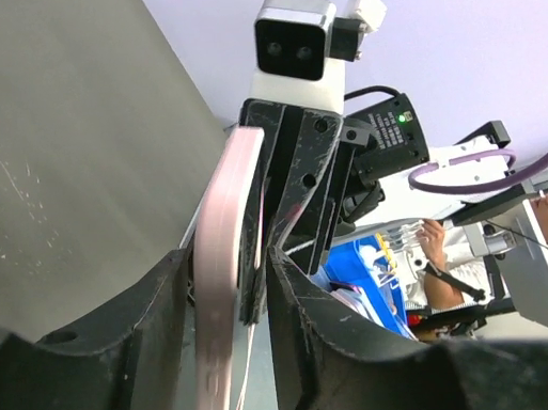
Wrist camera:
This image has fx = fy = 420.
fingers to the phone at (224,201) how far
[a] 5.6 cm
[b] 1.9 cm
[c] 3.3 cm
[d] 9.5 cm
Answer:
[c]
